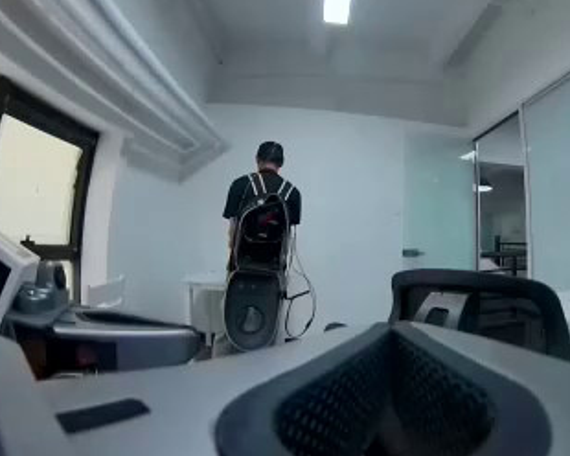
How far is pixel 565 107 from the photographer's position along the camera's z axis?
112.3 cm

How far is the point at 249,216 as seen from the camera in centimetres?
170.9

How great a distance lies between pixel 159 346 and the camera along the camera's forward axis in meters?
0.154

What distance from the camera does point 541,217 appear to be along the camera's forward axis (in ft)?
4.886

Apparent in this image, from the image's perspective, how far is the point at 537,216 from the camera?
1532mm
